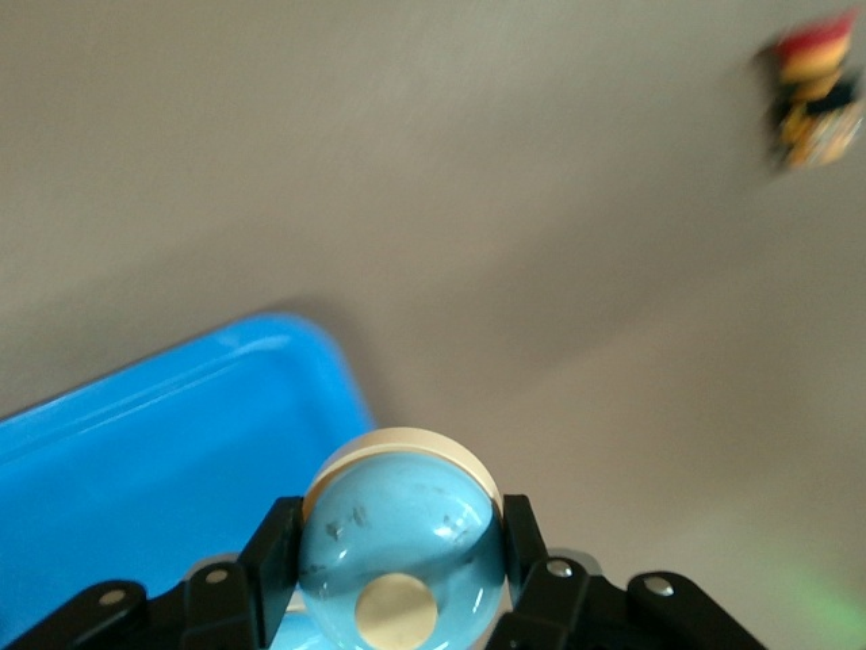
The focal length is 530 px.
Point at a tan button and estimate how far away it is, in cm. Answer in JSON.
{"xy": [395, 610], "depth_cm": 12.5}
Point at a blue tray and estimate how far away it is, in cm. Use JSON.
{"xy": [145, 473], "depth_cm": 27.6}
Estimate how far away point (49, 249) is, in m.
0.25
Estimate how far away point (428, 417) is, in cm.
31.7
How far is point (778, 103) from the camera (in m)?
0.33
